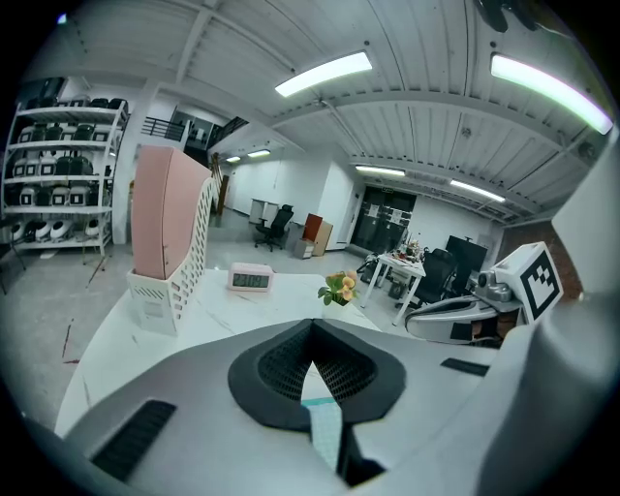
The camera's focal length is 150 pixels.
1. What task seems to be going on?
A gripper appears to be working with items on a white table, though the exact task isn't clear.
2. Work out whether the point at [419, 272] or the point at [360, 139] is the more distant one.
point at [360, 139]
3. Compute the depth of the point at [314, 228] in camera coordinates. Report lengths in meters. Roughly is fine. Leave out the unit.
3.3
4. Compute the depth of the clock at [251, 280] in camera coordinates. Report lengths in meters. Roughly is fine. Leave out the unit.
0.4
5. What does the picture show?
A fisheye view from a gripper over a white table with a pink box in a white holder, a pink digital clock and a small flower plant, in a large workshop-like room with shelves, desks and office chairs.
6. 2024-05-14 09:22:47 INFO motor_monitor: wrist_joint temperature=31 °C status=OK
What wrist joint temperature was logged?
The logged wrist joint temperature was 31 °C.
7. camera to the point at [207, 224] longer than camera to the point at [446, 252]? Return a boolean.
false
